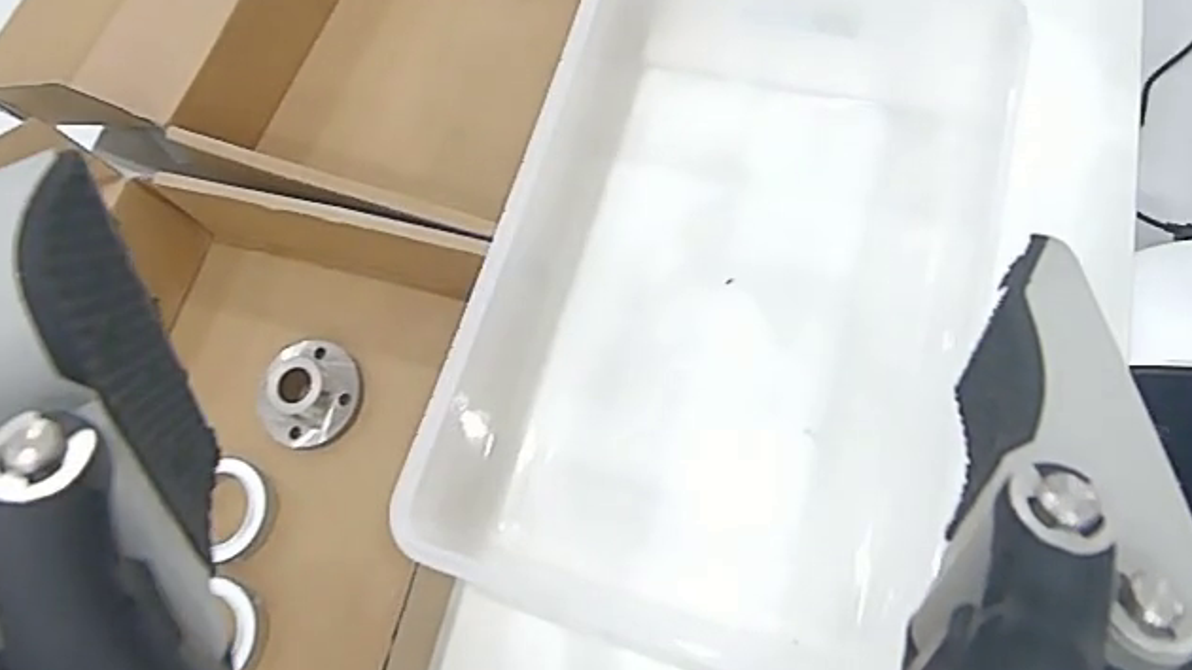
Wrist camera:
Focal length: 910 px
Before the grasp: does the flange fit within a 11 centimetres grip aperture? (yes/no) Yes
